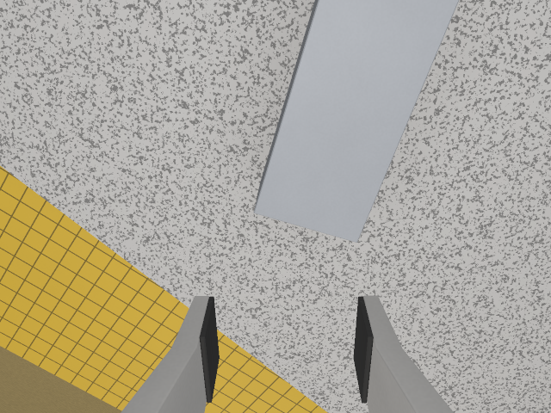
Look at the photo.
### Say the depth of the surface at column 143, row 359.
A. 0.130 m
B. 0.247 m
B. 0.247 m

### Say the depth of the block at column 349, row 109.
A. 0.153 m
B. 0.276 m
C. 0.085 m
A. 0.153 m

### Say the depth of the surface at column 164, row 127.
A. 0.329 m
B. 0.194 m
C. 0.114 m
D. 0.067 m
B. 0.194 m

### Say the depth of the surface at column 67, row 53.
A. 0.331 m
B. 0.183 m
B. 0.183 m

